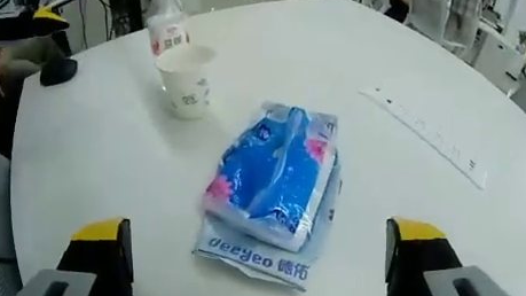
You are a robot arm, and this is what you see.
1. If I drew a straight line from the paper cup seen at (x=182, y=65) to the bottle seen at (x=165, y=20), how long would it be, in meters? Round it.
about 0.08 meters
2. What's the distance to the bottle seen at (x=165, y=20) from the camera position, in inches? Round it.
about 11 inches
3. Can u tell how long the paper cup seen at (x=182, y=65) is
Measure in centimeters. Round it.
about 10 centimeters
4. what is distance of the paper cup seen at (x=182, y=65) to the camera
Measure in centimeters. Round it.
about 27 centimeters
